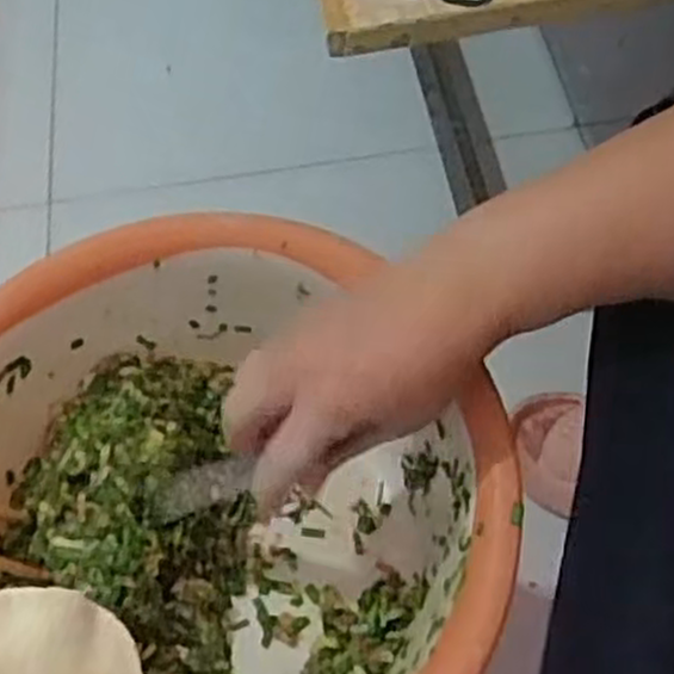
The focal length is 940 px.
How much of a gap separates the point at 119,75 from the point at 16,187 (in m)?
0.209

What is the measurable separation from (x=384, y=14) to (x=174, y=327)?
0.225m

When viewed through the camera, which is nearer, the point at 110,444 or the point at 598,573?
the point at 598,573

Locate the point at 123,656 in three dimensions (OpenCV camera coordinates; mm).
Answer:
(-67, 100, 307)

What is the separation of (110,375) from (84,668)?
250 mm

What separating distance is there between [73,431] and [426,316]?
0.230m

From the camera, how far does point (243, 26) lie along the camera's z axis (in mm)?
1201

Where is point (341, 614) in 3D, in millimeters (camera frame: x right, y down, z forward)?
(2, 141, 497)

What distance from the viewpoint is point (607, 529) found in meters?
0.422

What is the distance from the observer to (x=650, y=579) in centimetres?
41.9

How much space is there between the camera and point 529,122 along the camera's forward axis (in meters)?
1.035

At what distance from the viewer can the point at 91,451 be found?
19.57 inches

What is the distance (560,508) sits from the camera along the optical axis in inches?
32.00

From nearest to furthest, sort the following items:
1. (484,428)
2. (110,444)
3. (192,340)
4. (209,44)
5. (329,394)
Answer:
(329,394) < (484,428) < (110,444) < (192,340) < (209,44)

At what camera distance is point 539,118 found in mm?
1034

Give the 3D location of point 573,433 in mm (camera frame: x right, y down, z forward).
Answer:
(197, 79, 798)

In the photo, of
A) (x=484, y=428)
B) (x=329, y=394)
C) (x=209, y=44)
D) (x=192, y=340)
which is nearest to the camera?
(x=329, y=394)

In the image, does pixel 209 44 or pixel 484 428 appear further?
pixel 209 44

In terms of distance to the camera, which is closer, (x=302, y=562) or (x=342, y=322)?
(x=342, y=322)

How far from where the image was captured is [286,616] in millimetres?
505

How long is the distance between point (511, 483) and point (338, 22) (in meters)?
0.217

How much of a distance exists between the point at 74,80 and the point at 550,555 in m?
0.773

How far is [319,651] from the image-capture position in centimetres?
49.6
